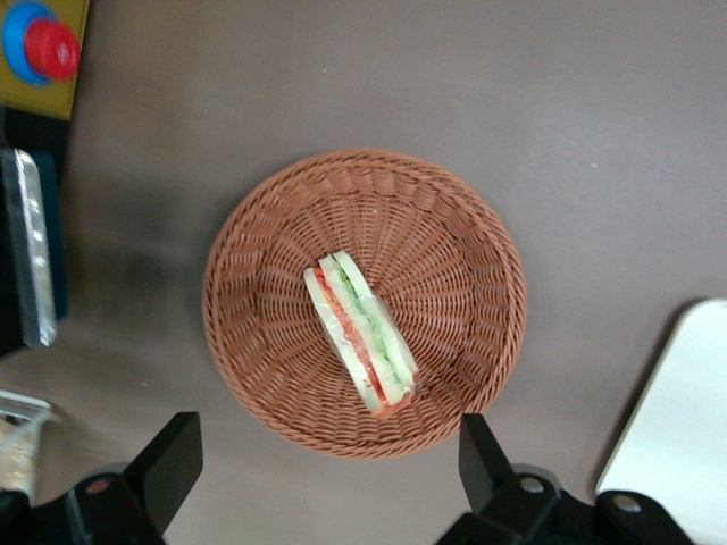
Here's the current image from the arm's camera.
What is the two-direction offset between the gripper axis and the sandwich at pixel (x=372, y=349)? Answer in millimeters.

18 millimeters to the right, 37 millimeters down.

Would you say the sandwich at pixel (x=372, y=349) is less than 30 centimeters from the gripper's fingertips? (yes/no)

Yes.

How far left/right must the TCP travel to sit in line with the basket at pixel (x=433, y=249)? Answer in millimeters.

78 millimeters to the right.

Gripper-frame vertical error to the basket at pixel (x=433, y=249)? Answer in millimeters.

36 millimeters up.

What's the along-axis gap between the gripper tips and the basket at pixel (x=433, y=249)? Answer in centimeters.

27.2 centimeters.

